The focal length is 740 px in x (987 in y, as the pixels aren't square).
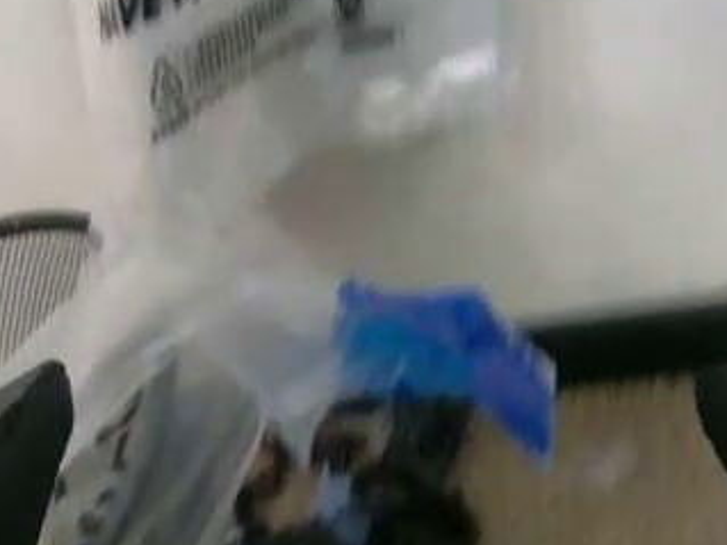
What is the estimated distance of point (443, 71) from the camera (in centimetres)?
45.2

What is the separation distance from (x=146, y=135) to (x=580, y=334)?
1.114 feet

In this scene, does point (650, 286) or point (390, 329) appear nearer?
point (390, 329)

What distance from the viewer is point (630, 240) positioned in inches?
20.71

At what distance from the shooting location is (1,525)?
90 mm

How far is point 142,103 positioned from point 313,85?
0.12 metres

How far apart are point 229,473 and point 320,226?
10.52 inches

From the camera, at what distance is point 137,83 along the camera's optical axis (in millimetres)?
363

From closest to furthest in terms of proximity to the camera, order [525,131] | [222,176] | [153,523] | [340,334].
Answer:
[153,523], [340,334], [222,176], [525,131]

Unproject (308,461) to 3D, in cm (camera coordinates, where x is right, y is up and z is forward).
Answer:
(-4.4, -11.4, 58.3)

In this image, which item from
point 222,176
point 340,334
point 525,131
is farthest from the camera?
point 525,131

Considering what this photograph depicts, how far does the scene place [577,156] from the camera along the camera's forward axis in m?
0.50

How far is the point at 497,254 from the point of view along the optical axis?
1.764 feet

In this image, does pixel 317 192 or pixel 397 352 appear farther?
pixel 317 192

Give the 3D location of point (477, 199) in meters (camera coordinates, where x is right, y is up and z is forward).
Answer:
(0.077, 0.036, 0.519)

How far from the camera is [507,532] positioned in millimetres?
511

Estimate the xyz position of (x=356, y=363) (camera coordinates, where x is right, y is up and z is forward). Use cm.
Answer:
(-0.3, -3.1, 33.2)

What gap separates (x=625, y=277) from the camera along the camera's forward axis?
53.9 centimetres

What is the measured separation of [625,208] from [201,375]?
1.133 feet

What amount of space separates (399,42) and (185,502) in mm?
262

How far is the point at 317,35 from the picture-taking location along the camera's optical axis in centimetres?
44.3

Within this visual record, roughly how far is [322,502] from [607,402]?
22.1cm

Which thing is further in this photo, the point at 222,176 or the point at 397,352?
the point at 222,176
